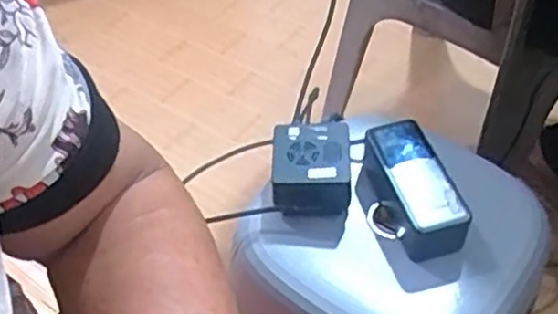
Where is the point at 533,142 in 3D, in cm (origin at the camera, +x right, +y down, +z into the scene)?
(34.7, -1.9, 91.5)

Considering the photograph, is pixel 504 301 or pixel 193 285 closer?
pixel 193 285

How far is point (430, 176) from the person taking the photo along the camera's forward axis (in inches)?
23.95

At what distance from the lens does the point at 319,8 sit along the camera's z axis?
4.386 ft

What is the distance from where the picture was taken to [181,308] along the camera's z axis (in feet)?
0.85

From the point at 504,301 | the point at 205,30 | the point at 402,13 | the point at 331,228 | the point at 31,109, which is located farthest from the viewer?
the point at 205,30

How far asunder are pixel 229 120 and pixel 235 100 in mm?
39

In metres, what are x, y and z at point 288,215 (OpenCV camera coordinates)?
(0.008, 0.055, 0.614)

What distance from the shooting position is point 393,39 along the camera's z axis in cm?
121.9

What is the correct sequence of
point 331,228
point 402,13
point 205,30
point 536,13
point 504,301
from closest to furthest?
point 504,301 < point 331,228 < point 536,13 < point 402,13 < point 205,30

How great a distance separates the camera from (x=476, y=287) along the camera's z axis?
57.8cm

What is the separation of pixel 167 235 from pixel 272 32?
1075mm

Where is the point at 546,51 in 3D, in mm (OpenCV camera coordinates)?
(297, -117, 747)

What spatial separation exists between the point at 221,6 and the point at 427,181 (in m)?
0.91

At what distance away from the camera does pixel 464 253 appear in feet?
1.99

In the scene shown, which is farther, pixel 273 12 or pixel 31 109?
pixel 273 12

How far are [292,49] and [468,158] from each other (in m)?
0.65

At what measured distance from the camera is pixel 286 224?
2.019 feet

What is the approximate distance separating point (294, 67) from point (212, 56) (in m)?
0.17

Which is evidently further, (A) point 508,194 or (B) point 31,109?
(A) point 508,194

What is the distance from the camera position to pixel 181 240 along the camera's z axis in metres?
0.29

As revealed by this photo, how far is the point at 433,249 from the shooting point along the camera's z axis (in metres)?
0.62
